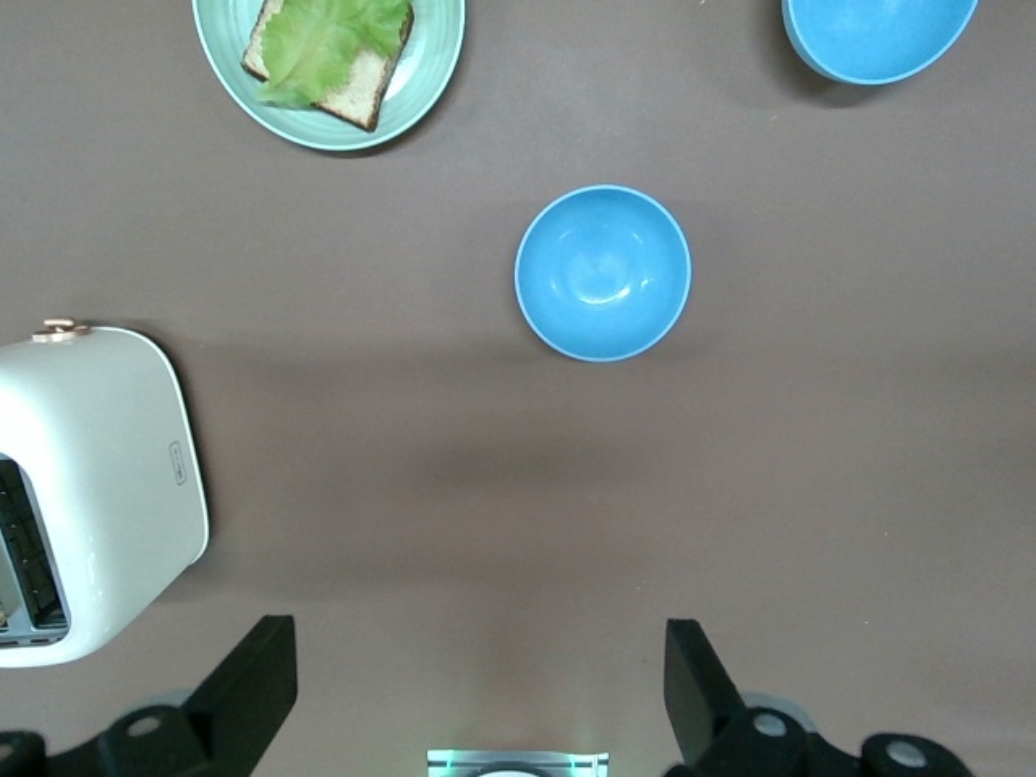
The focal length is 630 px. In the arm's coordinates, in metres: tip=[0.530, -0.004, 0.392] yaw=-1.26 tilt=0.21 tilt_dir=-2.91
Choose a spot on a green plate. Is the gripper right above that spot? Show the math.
Green plate: at (397, 120)
Where the gripper would land: (517, 331)
Gap right in the picture ≈ -0.089 m
Gap up in the picture ≈ 0.171 m
Picture right, in the arm's axes = (cos(yaw), sin(yaw)) = (cos(-1.26), sin(-1.26)) = (0.306, -0.952)
Picture up, in the arm's axes = (-sin(yaw), cos(yaw)) = (0.952, 0.306)
Move = gap right × picture right + gap up × picture up = -0.089 × (0.306, -0.952) + 0.171 × (0.952, 0.306) = (0.136, 0.137) m
New position = tip + move = (0.530, -0.004) + (0.136, 0.137) = (0.666, 0.133) m
Length of the move = √(0.136² + 0.137²) = 0.193 m
Lined up (within 0.02 m)? 0.193 ≥ 0.02, so no
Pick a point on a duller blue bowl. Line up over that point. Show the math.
Duller blue bowl: at (602, 267)
Where the gripper would land: (517, 331)
Gap right in the picture ≈ 0.072 m
Gap up in the picture ≈ 0.055 m
Picture right, in the arm's axes = (cos(yaw), sin(yaw)) = (cos(-1.26), sin(-1.26)) = (0.306, -0.952)
Picture up, in the arm's axes = (-sin(yaw), cos(yaw)) = (0.952, 0.306)
Move = gap right × picture right + gap up × picture up = 0.072 × (0.306, -0.952) + 0.055 × (0.952, 0.306) = (0.074, -0.052) m
New position = tip + move = (0.530, -0.004) + (0.074, -0.052) = (0.604, -0.056) m
Length of the move = √(0.074² + (-0.052)²) = 0.090 m
Lined up already (within 0.02 m)? 0.090 ≥ 0.02, so no
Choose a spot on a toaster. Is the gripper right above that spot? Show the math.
Toaster: at (102, 497)
Where the gripper would land: (517, 331)
Gap right in the picture ≈ -0.289 m
Gap up in the picture ≈ -0.083 m
Picture right, in the arm's axes = (cos(yaw), sin(yaw)) = (cos(-1.26), sin(-1.26)) = (0.306, -0.952)
Picture up, in the arm's axes = (-sin(yaw), cos(yaw)) = (0.952, 0.306)
Move = gap right × picture right + gap up × picture up = -0.289 × (0.306, -0.952) + (-0.083) × (0.952, 0.306) = (-0.167, 0.250) m
New position = tip + move = (0.530, -0.004) + (-0.167, 0.250) = (0.363, 0.246) m
Length of the move = √((-0.167)² + 0.250²) = 0.301 m
Lined up (within 0.02 m)? 0.301 ≥ 0.02, so no
